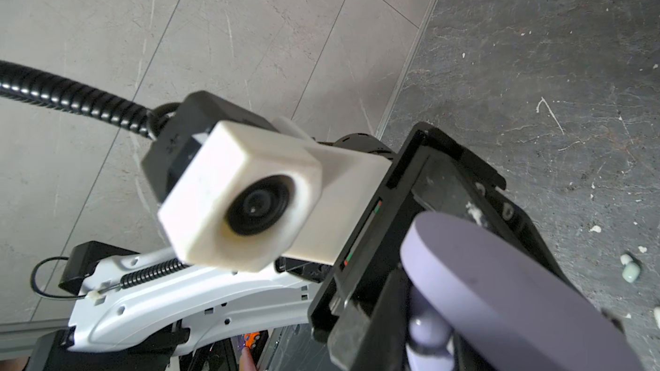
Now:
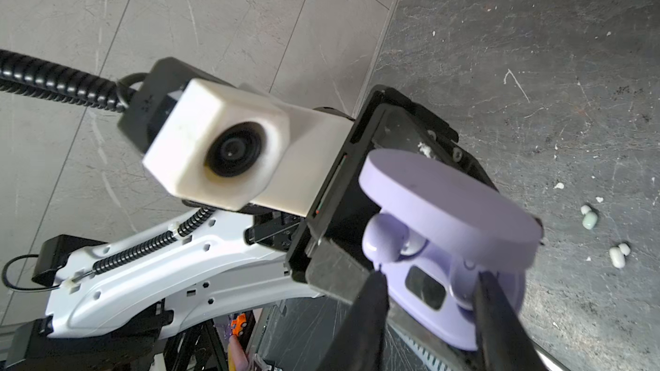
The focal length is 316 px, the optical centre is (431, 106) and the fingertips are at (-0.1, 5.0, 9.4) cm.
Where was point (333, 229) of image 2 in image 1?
[362, 289]
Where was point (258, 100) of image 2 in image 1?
[289, 146]
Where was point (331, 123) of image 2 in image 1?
[367, 164]
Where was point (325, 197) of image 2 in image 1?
[356, 247]
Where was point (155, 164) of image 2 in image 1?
[168, 220]
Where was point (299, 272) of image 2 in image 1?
[322, 332]
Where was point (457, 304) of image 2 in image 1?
out of view
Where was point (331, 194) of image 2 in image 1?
[363, 245]
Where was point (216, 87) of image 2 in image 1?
[243, 133]
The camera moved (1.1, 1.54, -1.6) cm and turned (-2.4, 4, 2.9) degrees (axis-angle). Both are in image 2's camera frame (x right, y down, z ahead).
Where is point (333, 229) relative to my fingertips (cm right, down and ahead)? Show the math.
Same point in image 1: (362, 289)
Lens distortion: small
With the camera's turn undone = (362, 289) rotated by (2.4, -4, -2.9) degrees = (349, 278)
Shift in y = 278 - 229 = 49 px
Pixels from centre = 278 - 106 = 172 px
Depth = (focal length · move down - pixels from centre · move ahead) / shift = (316 · 1.54 - 172 · (-1.6)) / 49 = (486.64 - (-275.2)) / 49 = 761.84 / 49 = 15.5 cm
Right of the camera ≈ -4.8 cm
Down from the camera ≈ 5.7 cm
Offset = (right, down, depth) - fingertips = (-4.8, 5.7, 15.5) - (-0.1, 5.0, 9.4) = (-4.7, 0.7, 6.1) cm
Between the fingers? no
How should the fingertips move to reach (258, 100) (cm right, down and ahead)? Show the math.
Same point in image 1: (289, 146)
Lens distortion: small, but non-square pixels can throw off triangulation
Depth ≈ 13.3 cm
Right of the camera = (x - centre x) · depth / focal length = (258 - 431) · 13.3 / 316 = -7.3 cm
Down from the camera = (y - centre y) · depth / focal length = (100 - 106) · 13.3 / 316 = -0.3 cm
Offset = (right, down, depth) - fingertips = (-7.3, -0.3, 13.3) - (-0.1, 5.0, 9.4) = (-7.2, -5.3, 3.9) cm
Between the fingers? no
